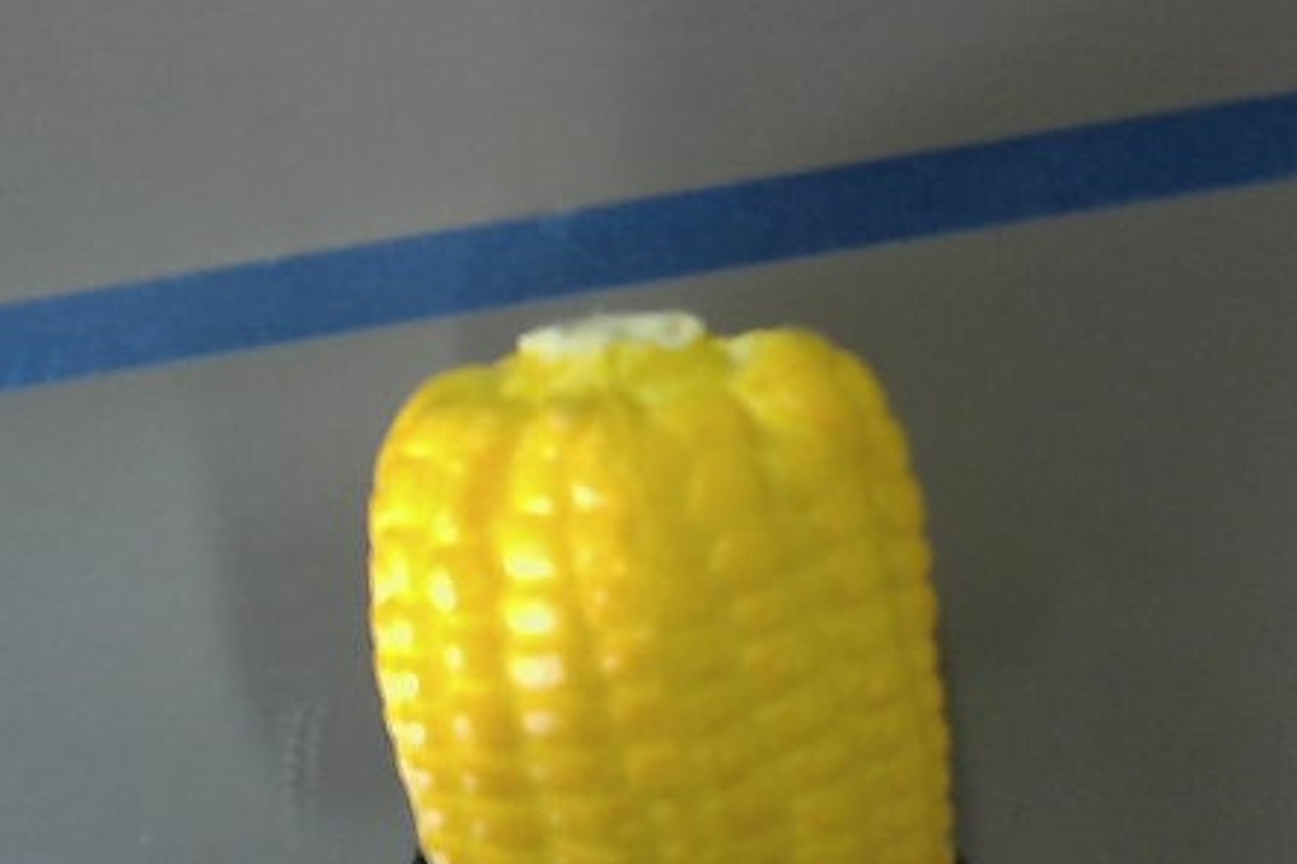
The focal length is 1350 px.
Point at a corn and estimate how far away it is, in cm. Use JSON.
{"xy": [657, 657], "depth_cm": 11.4}
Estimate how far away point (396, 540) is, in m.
0.12
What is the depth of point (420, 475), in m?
0.12
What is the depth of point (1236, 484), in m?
0.16
